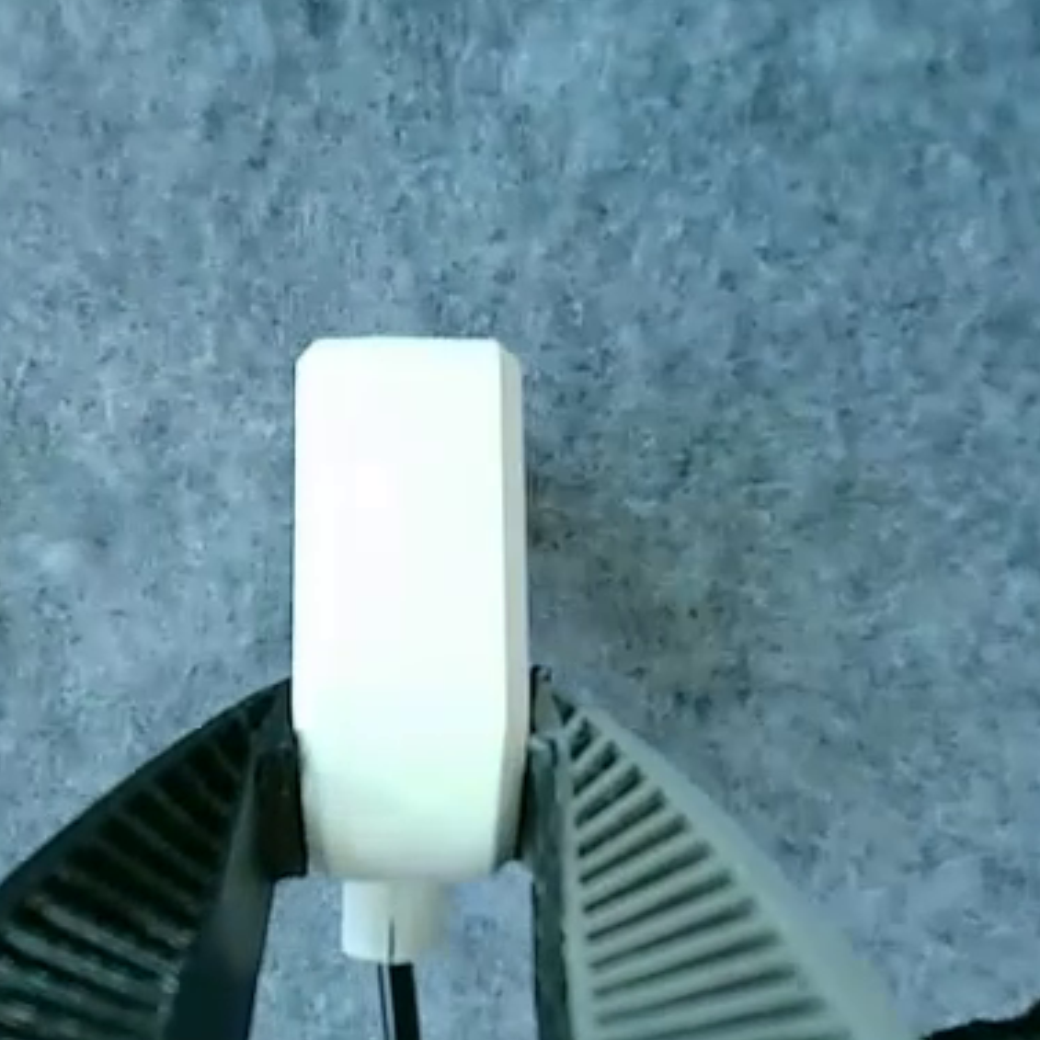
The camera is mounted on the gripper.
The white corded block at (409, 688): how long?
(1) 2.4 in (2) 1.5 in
1
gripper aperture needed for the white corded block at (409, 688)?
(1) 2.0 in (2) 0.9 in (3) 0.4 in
2
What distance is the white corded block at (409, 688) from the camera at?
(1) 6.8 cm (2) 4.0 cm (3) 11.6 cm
3
